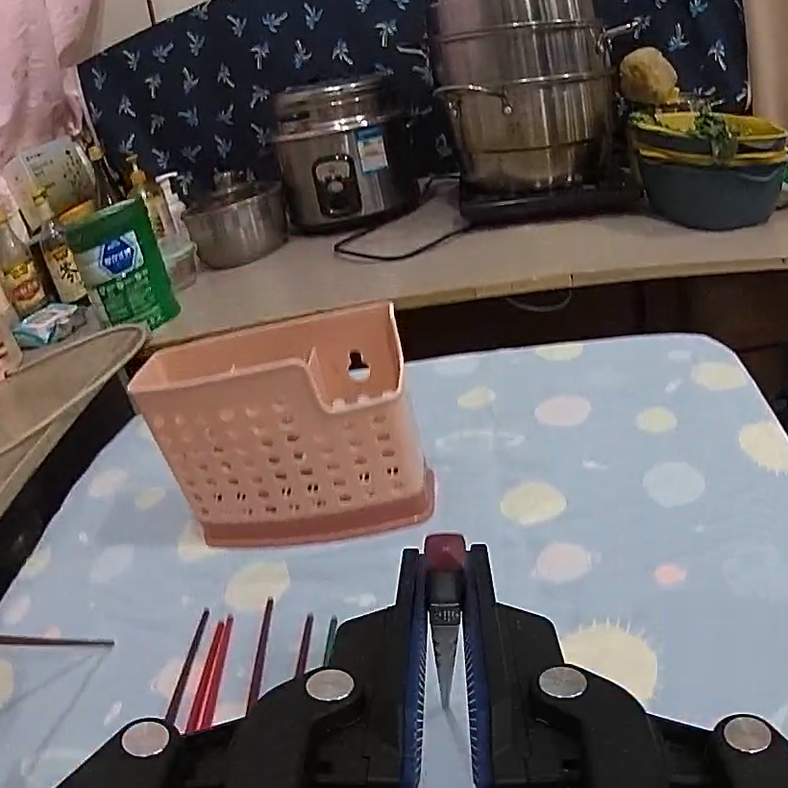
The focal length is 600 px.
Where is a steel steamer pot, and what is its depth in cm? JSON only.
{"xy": [520, 94], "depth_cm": 74.1}
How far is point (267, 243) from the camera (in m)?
0.964
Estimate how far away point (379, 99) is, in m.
0.895
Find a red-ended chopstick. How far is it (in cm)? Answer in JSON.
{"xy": [444, 550], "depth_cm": 11.4}
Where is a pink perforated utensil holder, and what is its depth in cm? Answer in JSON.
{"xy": [288, 438], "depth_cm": 38.3}
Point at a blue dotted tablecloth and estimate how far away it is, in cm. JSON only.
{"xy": [634, 469], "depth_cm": 42.6}
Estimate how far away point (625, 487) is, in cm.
41.4
